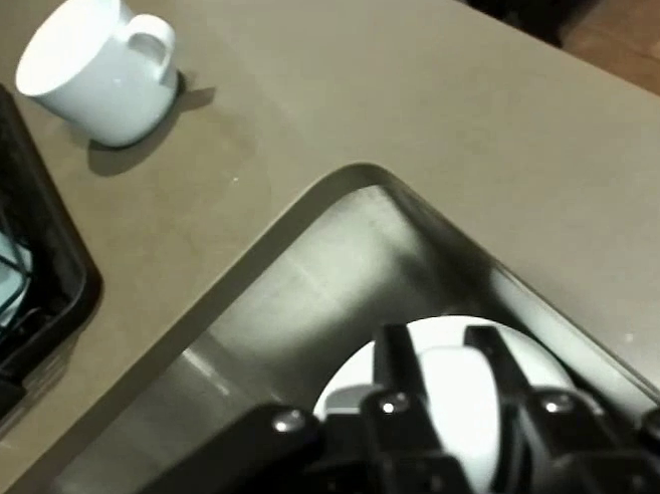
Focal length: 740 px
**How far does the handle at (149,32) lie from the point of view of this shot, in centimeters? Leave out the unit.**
45.0

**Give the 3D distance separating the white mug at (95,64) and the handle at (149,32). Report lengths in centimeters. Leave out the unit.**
3.9

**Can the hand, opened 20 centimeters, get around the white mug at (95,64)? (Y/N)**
Y.

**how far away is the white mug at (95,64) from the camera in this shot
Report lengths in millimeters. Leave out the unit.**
454

